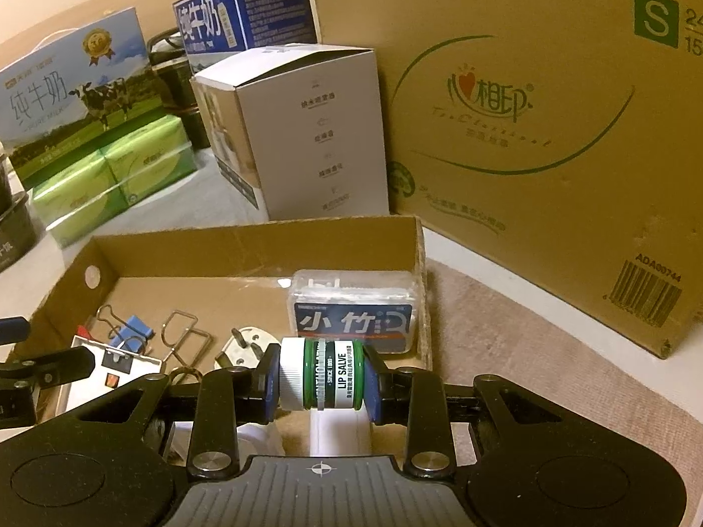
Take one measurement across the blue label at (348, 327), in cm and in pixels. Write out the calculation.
Real size ≈ 7.3 cm
Edges: (297, 327), (409, 328)
Size in pixels = sqrt((409 - 297)^2 + (328 - 327)^2) = 112 px
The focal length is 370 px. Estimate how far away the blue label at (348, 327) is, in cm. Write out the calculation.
Depth = focal length * real size / size in pixels = 370 * 7.3 / 112 = 24.1 cm
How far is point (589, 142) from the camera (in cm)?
18.4
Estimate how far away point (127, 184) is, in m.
0.492
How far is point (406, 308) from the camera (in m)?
0.225
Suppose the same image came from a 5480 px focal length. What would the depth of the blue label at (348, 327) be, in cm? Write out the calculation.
Depth = focal length * real size / size in pixels = 5480 * 7.3 / 112 = 357.2 cm
